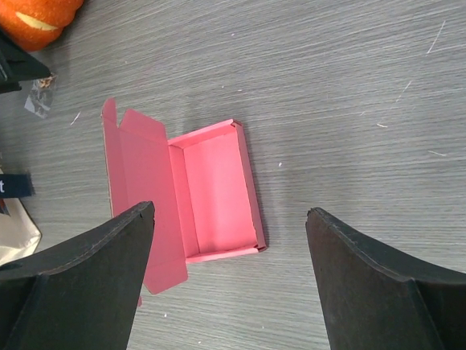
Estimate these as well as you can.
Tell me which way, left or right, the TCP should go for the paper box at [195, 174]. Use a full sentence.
The lateral correction needed for the paper box at [195, 174] is to the left.
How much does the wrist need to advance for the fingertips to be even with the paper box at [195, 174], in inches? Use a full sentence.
Projected onto the approach axis, the distance from the fingertips to the paper box at [195, 174] comes to 5.5 inches.
